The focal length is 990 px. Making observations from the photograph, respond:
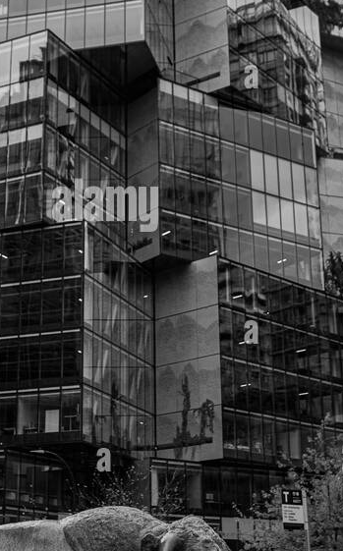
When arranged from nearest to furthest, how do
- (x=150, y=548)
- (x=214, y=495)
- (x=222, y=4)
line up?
(x=150, y=548) → (x=214, y=495) → (x=222, y=4)

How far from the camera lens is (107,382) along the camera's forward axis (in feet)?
192

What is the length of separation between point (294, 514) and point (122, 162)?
55790mm

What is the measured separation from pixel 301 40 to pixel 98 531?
243 feet

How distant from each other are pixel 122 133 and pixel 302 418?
2344cm

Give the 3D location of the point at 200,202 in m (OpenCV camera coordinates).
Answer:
(1.92, -4.98, 67.49)

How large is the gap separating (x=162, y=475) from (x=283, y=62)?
33661 millimetres

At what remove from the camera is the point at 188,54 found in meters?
73.6

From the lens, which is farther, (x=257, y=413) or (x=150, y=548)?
(x=257, y=413)

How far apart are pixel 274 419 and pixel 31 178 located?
2211cm

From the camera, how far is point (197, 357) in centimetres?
6337

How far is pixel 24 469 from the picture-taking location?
54.7 meters

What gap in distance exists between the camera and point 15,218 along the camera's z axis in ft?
192

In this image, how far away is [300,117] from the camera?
74.7 metres

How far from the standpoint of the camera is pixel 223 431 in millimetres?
60695

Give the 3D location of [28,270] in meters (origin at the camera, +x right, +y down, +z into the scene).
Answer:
(-8.46, -0.30, 57.73)

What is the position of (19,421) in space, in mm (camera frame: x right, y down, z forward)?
(-8649, 8297, 55733)

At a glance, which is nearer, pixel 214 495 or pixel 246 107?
pixel 214 495

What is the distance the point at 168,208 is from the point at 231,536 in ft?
70.1

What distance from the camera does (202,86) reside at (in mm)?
71438

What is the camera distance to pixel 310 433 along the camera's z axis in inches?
2642

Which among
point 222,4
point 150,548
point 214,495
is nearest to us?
point 150,548

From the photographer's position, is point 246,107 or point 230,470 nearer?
point 230,470
